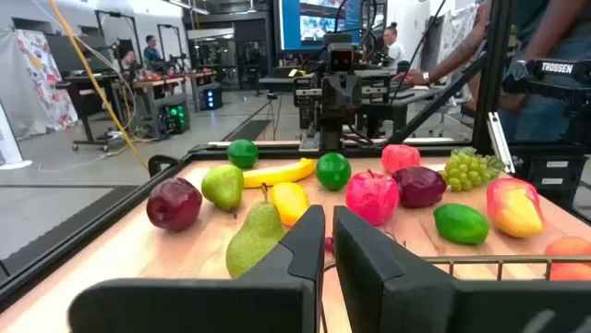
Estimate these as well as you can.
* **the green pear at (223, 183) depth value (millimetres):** 501
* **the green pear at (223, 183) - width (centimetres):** 7.0
